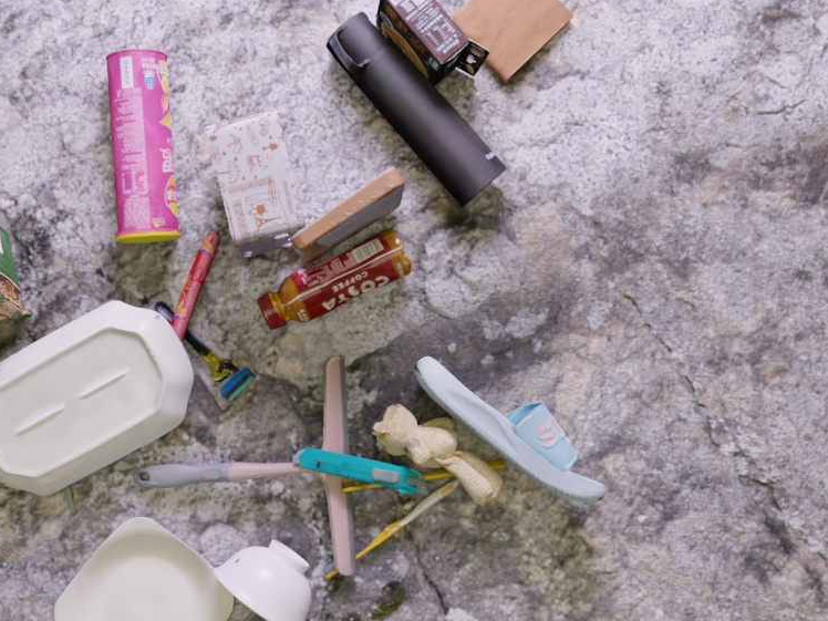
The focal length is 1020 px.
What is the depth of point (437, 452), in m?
1.093
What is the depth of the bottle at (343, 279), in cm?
114.5
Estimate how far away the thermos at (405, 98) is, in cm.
114.4
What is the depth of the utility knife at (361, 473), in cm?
112.6
